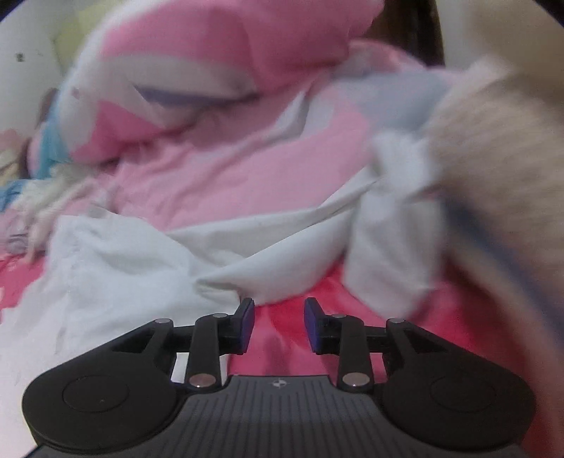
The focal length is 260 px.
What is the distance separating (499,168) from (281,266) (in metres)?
0.17

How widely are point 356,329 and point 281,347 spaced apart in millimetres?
107

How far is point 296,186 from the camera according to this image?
10.47 inches

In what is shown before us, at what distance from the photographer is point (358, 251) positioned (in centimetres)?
19.0

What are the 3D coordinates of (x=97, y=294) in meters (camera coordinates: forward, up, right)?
(0.254, -0.063, -0.217)

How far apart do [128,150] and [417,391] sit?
1.913ft

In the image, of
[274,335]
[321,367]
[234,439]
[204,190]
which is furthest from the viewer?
[204,190]

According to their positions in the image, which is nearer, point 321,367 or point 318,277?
point 321,367

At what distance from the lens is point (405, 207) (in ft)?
0.48

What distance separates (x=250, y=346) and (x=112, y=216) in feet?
0.80

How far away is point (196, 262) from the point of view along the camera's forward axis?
22.8cm

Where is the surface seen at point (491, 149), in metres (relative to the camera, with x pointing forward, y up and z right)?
(0.082, 0.040, 0.093)

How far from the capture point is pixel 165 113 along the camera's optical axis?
366 mm

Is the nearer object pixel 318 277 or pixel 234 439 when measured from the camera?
pixel 234 439

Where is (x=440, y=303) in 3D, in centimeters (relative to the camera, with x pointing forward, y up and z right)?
(17.0, -4.8, 12.3)

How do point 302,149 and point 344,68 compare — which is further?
point 344,68

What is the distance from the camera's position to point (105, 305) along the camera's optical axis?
0.23 m

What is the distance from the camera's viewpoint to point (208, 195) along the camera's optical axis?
0.29 meters

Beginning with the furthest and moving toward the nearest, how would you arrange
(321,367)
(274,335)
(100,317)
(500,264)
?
(100,317), (274,335), (321,367), (500,264)

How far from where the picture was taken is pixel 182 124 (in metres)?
0.40

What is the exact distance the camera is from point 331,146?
27.3cm

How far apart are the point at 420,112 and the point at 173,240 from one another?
0.31 m

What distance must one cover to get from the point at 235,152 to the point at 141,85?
20.5 cm
